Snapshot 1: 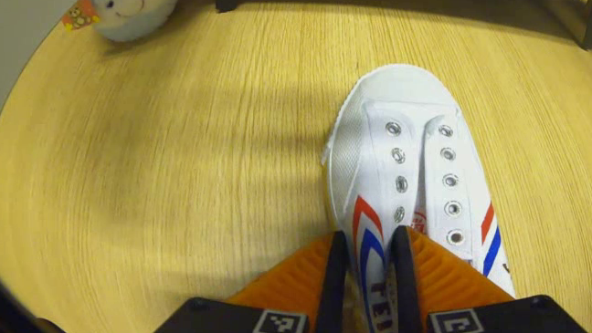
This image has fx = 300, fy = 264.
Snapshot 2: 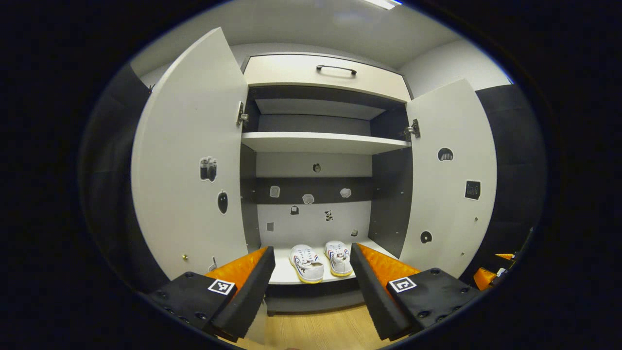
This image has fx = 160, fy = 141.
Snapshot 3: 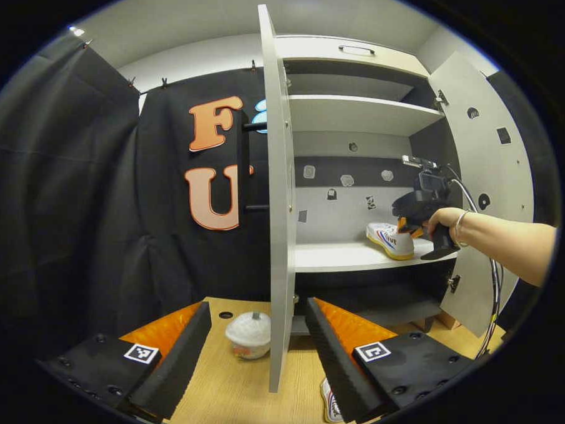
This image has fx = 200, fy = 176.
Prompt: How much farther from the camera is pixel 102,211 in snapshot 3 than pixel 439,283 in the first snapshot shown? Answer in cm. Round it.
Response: 51 centimetres

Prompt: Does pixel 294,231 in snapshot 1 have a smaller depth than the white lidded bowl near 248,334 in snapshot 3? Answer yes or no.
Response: Yes

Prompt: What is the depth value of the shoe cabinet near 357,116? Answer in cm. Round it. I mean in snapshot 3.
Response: 53 centimetres

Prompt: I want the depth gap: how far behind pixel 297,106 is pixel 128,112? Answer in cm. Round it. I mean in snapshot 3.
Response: 25 centimetres

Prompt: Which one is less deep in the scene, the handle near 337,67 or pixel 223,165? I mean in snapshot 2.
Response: Pixel 223,165

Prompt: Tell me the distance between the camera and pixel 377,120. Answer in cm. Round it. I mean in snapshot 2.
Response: 60 centimetres

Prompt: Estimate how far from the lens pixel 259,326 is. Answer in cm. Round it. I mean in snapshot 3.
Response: 42 centimetres

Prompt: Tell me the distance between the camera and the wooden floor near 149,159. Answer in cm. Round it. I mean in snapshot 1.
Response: 20 centimetres

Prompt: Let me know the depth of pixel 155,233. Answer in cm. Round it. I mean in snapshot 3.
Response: 81 centimetres

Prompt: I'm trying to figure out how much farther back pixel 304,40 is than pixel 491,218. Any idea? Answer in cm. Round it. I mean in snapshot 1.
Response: 9 centimetres

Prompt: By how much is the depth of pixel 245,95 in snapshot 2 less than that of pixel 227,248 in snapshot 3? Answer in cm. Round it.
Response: 50 centimetres

